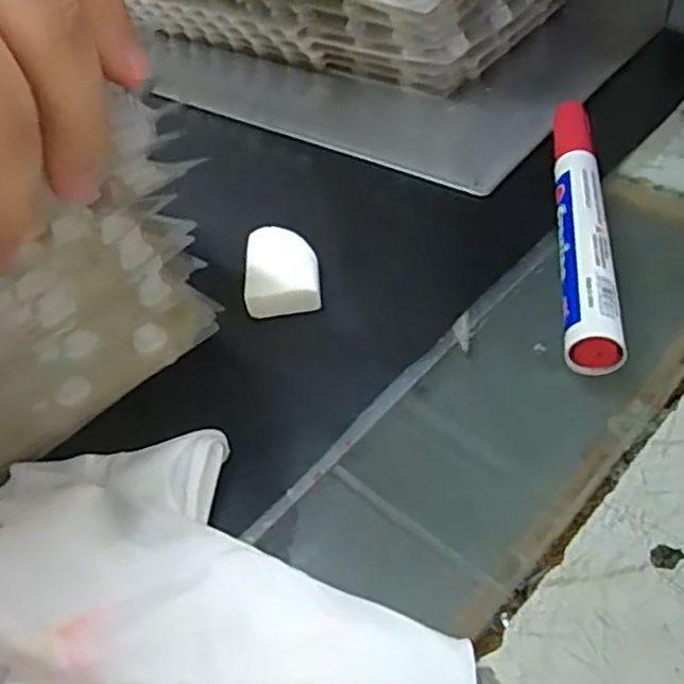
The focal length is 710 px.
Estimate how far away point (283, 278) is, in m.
0.249
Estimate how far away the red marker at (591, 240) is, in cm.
24.8
